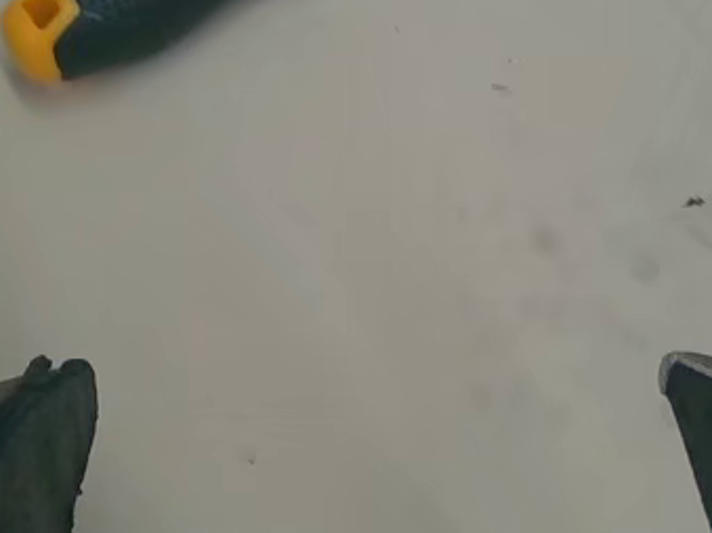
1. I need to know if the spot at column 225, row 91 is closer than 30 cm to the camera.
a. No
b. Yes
b. Yes
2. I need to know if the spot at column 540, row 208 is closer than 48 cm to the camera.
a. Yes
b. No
a. Yes
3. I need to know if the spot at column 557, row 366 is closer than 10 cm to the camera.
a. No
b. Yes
a. No
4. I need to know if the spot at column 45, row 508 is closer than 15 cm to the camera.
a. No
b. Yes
b. Yes
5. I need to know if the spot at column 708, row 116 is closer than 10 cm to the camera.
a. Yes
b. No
b. No
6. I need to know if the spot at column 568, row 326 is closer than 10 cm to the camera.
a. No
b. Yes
a. No
